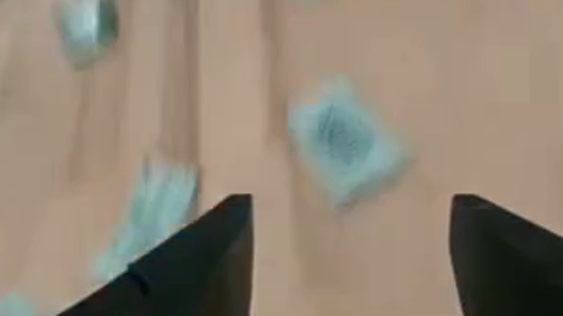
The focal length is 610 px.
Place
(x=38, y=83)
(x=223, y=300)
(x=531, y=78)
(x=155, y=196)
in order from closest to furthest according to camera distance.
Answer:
(x=223, y=300)
(x=531, y=78)
(x=155, y=196)
(x=38, y=83)

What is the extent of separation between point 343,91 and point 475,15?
0.07 m

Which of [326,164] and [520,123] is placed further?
[326,164]

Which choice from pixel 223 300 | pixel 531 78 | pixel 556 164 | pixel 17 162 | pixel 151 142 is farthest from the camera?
pixel 17 162

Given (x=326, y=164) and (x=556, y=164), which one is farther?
(x=326, y=164)

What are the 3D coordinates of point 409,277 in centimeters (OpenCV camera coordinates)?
(4.7, 4.3, 22.6)

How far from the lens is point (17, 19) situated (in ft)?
1.36

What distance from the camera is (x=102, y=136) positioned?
0.32 meters

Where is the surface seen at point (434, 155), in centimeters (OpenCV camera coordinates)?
(6.3, -0.1, 25.0)

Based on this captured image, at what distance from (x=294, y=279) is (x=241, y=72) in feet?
0.39

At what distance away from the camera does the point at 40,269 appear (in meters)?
0.29

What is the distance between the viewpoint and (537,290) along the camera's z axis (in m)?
0.07

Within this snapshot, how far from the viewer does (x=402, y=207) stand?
9.52 inches

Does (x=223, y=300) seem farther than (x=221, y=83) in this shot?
No

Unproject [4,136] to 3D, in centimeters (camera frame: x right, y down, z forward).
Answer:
(-15.9, -1.3, 35.2)

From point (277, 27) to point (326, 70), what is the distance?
4.6 cm

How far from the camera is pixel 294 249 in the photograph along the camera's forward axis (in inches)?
9.80

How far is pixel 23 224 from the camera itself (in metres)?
0.31

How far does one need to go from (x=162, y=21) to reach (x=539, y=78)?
214mm

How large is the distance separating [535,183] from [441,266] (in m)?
0.05

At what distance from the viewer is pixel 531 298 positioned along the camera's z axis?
0.07 metres

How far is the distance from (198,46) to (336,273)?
0.16 meters

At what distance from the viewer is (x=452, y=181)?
0.788 feet
